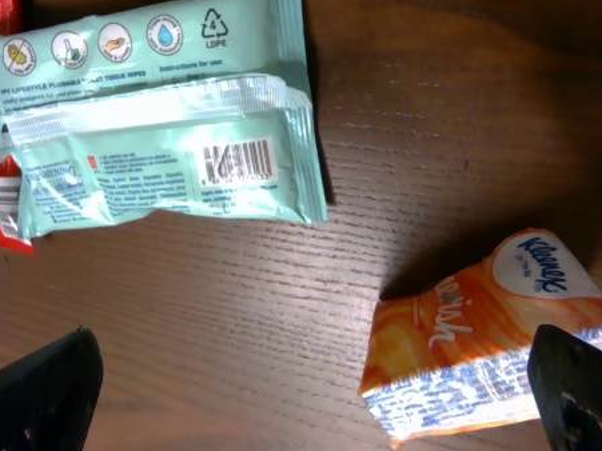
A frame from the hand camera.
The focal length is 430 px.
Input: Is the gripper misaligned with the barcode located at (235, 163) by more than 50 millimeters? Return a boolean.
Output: false
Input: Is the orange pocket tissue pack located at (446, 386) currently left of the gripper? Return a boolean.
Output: false
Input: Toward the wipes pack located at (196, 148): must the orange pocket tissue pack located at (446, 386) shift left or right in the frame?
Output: left
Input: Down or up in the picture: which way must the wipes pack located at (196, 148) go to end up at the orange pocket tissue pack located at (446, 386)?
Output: down
